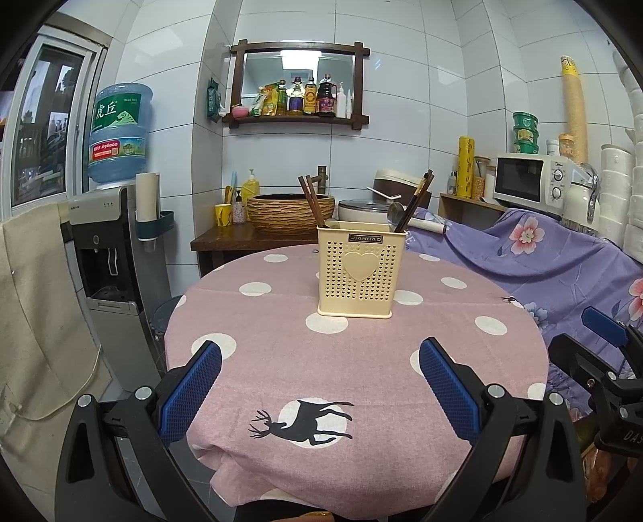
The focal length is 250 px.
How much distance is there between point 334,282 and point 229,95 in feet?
4.22

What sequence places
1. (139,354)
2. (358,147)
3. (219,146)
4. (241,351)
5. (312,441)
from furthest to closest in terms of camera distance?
1. (358,147)
2. (219,146)
3. (139,354)
4. (241,351)
5. (312,441)

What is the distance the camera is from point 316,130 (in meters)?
1.19

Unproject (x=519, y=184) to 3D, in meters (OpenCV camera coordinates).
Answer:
(0.916, -0.397, 0.812)

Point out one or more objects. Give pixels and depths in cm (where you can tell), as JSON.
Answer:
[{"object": "round table", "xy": [281, 361], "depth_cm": 31.9}, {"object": "woven basket", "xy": [289, 213], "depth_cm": 91.4}, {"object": "purple floral cloth", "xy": [543, 257]}, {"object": "water dispenser", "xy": [109, 225]}, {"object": "cream perforated utensil holder", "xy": [356, 273], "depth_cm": 40.1}, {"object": "microwave", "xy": [535, 181]}]

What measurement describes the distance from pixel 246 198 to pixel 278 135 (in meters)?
0.39

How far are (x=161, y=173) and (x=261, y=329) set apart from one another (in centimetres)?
87.5

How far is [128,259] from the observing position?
0.67 meters

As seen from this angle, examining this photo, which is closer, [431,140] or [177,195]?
[177,195]

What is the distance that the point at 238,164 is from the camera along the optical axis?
1.22 meters

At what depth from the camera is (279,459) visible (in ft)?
0.59

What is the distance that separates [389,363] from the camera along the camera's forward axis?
1.043 ft

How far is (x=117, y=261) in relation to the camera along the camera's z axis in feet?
2.18

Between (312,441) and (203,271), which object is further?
(203,271)

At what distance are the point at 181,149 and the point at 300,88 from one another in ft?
2.28

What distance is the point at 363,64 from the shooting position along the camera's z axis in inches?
40.24

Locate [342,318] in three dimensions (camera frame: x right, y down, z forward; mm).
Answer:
(37, 86, 429)

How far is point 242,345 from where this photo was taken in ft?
1.13
